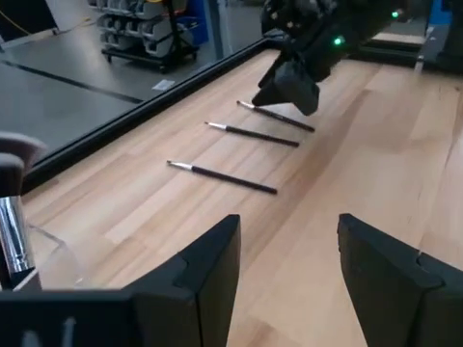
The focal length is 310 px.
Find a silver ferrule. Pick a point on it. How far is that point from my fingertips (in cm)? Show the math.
Where the fingertips would meet: pixel (291, 230), depth ≈ 11.0 cm
Silver ferrule: pixel (7, 205), depth ≈ 18.7 cm
Ahead = object depth - fingertip depth = 18.7 - 11.0 = 7.7 cm
Right of the fingertips ≈ -16.5 cm
Down from the fingertips ≈ -0.1 cm
Total distance = sqrt(ahead^2 + right^2 + down^2) = sqrt(7.7^2 + (-16.5)^2 + (-0.1)^2) = 18.2 cm
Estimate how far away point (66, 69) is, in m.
3.197
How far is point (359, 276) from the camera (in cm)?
8.8
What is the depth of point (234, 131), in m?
0.416
